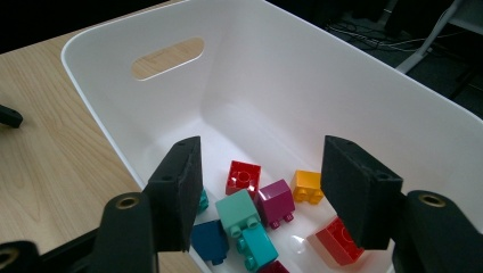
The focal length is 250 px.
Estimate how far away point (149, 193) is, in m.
0.068
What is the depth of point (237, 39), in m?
0.270
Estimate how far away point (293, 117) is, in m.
0.280
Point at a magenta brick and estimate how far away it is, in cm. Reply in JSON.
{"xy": [277, 200], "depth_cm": 22.9}
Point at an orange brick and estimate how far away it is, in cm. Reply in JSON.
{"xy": [305, 187], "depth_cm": 24.0}
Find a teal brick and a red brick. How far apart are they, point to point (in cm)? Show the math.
Teal brick: at (238, 214), depth: about 20.6 cm
Red brick: at (244, 176), depth: about 24.8 cm
Offset in the image plane: about 2.5 cm
Depth offset = 24.8 - 20.6 = 4.2 cm
Straight-line distance = sqrt(offset in the image plane^2 + depth offset^2) = sqrt(2.5^2 + 4.2^2) = 4.9 cm
